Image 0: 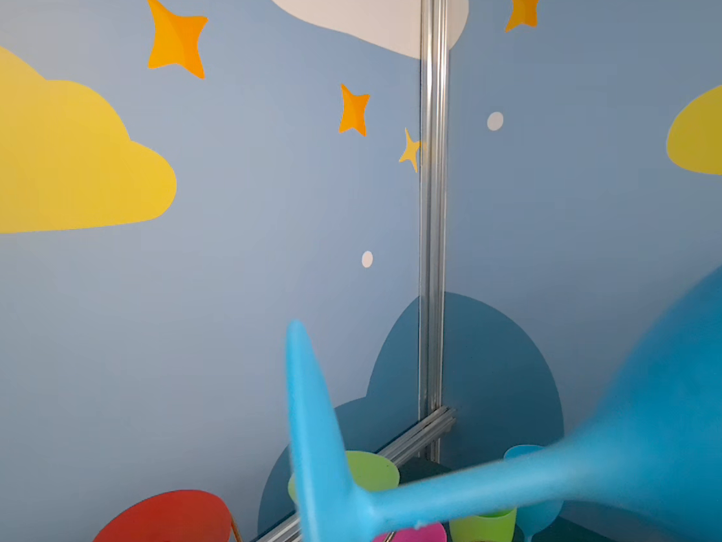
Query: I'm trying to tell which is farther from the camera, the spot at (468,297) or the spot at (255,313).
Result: The spot at (468,297).
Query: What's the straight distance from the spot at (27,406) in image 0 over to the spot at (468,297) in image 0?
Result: 64.0 cm.
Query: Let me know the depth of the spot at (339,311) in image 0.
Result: 65.5 cm.
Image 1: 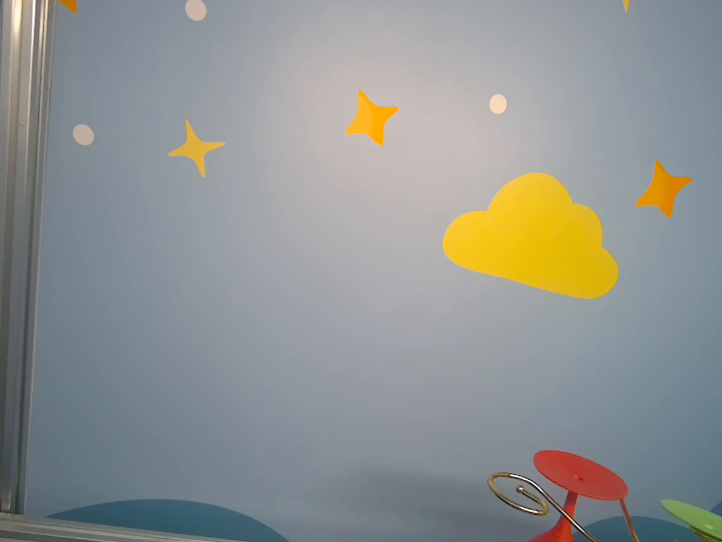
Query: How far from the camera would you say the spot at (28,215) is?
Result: 48.0 cm.
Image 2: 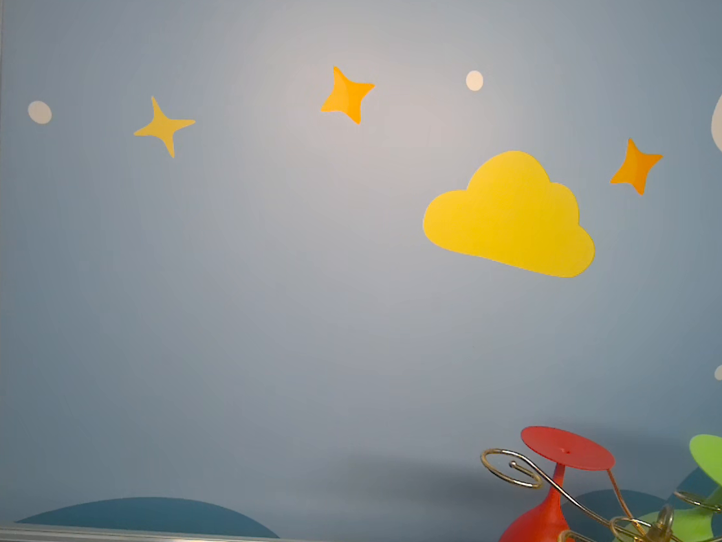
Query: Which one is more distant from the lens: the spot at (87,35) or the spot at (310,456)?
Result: The spot at (310,456).
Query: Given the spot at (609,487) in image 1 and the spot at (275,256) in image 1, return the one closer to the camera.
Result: The spot at (609,487) in image 1.
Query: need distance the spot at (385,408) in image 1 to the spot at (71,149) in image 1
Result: 45.7 cm.
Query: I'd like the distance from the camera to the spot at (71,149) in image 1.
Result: 48.6 cm.
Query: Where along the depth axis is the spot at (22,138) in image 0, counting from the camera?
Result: 35.8 cm.
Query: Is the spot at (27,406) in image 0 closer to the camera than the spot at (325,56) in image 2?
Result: Yes.
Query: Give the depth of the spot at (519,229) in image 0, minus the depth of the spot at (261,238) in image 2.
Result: 19.0 cm.
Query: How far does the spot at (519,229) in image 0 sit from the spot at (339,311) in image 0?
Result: 30.9 cm.
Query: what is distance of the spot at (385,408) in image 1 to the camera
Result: 57.0 cm.
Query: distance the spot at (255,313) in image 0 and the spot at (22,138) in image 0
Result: 26.9 cm.
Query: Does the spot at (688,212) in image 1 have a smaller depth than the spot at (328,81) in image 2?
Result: No.
